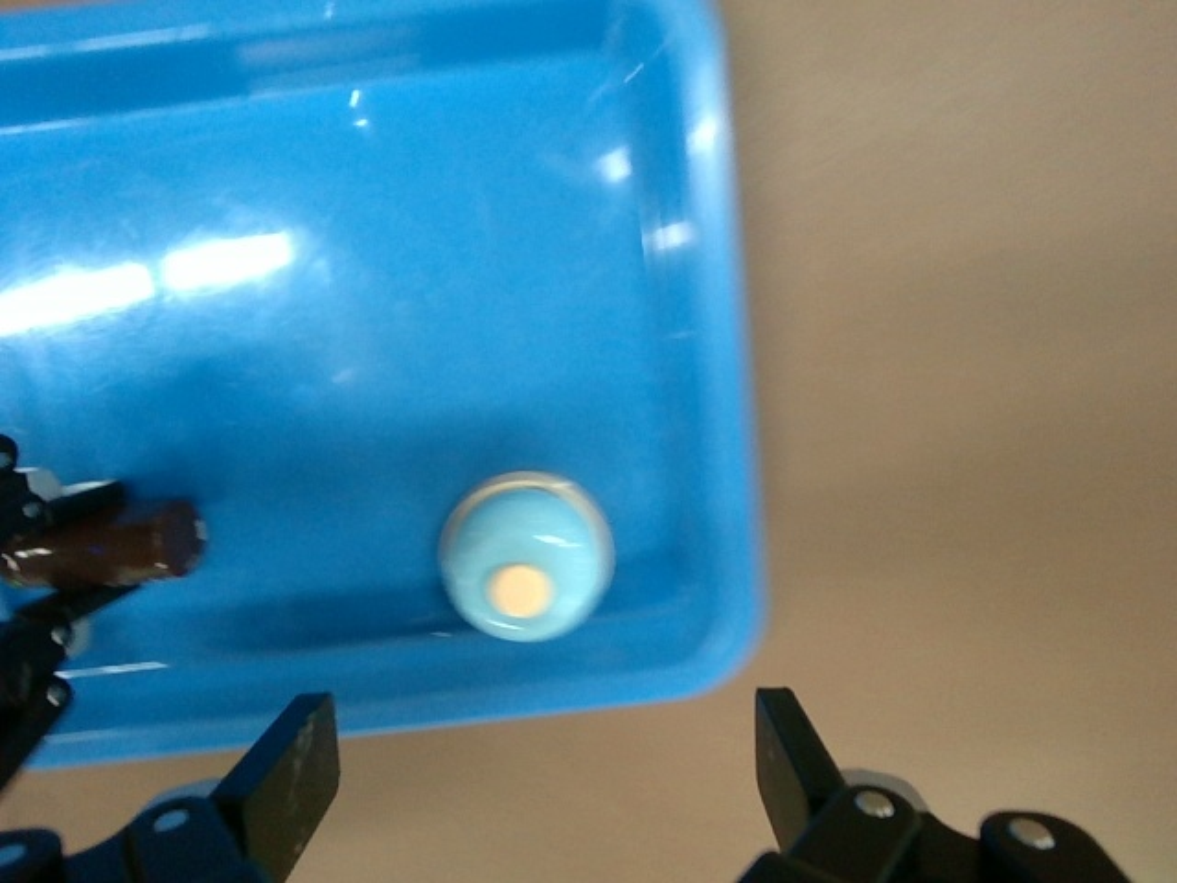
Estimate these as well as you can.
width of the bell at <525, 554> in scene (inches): 2.6
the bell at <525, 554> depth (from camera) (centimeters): 25.0
